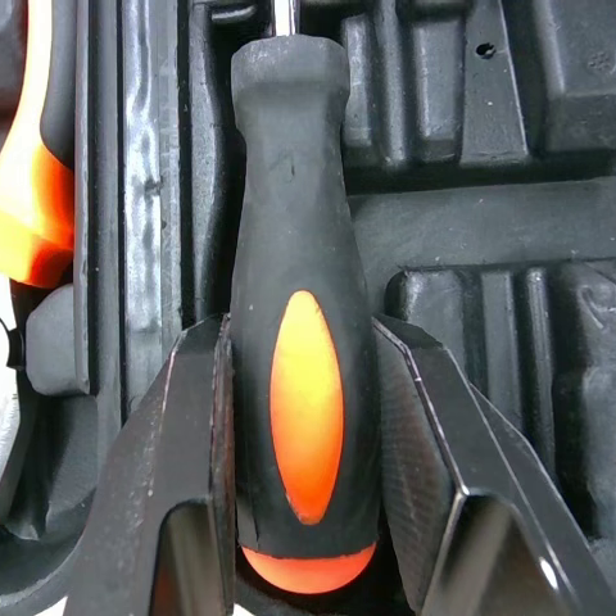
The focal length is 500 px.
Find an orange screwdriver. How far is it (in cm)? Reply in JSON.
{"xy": [308, 480], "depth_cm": 7.3}
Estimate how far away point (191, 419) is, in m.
0.062
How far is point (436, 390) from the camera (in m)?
0.066
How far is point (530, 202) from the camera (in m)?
0.116
